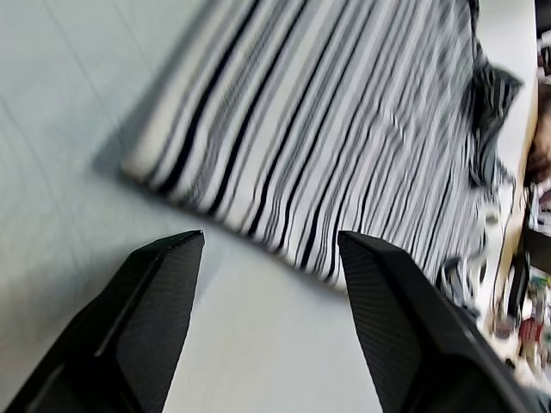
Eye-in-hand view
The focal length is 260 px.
What distance is the spot at [256, 190] from the camera at in cm? Reply in plain English. Looks like 11.9cm.
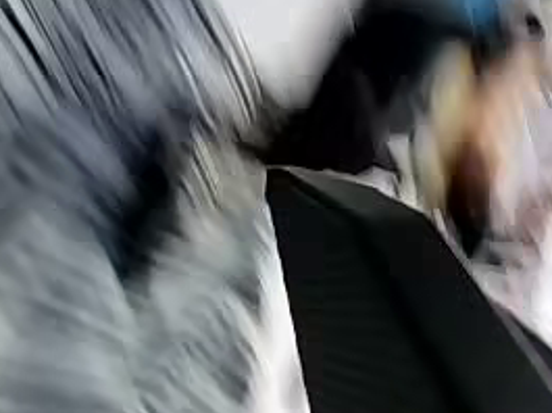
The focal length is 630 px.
What distance is the spot at [173, 192] from the camera at in cm? Reply in plain English. Looks like 27.0cm.
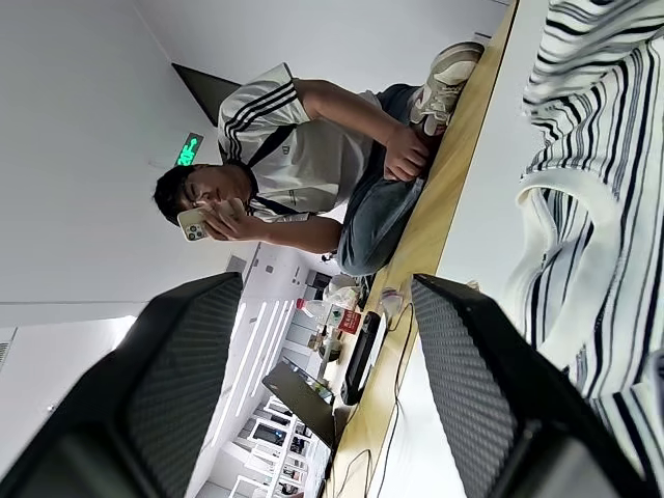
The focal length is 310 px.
What distance is the spot at [172, 199] from the camera at in cm? Reply in plain English. Looks like 95.8cm.
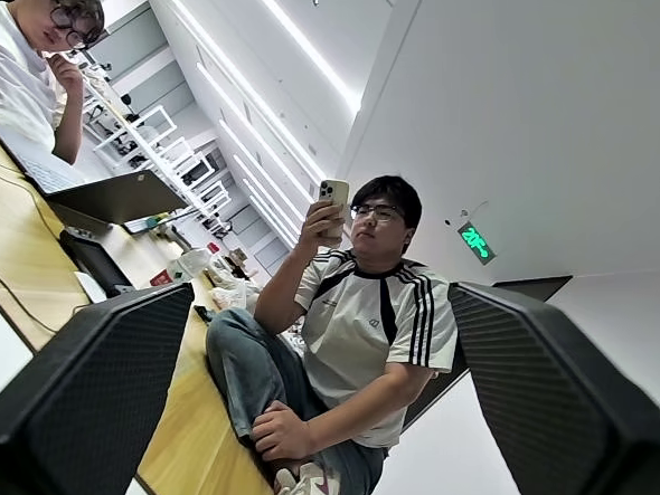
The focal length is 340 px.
What distance is the spot at [26, 94] from the camera at in cm? Reply in plain English. Looks like 97.0cm.
